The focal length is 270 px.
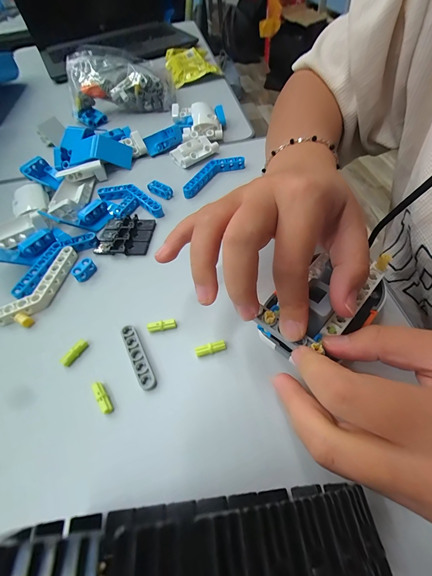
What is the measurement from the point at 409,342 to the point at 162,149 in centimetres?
32.5

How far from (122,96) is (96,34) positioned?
0.434m

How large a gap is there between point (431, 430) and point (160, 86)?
0.478m

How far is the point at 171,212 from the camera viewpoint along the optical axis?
0.886 ft

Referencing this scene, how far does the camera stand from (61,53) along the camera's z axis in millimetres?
606

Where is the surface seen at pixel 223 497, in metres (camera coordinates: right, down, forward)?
(0.004, 0.104, 0.132)

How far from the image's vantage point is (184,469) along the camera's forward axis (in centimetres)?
14.2

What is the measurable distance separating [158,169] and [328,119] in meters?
0.193

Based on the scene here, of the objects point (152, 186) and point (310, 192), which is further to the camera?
point (152, 186)

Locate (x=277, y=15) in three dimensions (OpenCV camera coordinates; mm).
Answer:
(390, -1734, 1694)

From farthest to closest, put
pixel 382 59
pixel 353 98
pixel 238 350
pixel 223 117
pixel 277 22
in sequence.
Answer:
pixel 277 22 > pixel 223 117 > pixel 353 98 > pixel 382 59 > pixel 238 350

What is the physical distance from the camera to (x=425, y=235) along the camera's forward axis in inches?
8.44

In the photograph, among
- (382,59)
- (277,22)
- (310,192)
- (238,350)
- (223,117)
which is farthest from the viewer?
(277,22)

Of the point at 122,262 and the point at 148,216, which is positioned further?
the point at 148,216

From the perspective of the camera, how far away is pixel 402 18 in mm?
205

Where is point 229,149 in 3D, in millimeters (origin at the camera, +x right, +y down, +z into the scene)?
(16, -169, 324)

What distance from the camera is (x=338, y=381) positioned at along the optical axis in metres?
0.103

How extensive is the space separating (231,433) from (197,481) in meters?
0.029

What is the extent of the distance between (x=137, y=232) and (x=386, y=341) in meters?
0.212

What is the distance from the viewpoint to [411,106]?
0.229 meters

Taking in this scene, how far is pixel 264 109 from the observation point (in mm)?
1726

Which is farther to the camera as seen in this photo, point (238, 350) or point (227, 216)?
point (238, 350)

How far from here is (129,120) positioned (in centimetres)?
40.6
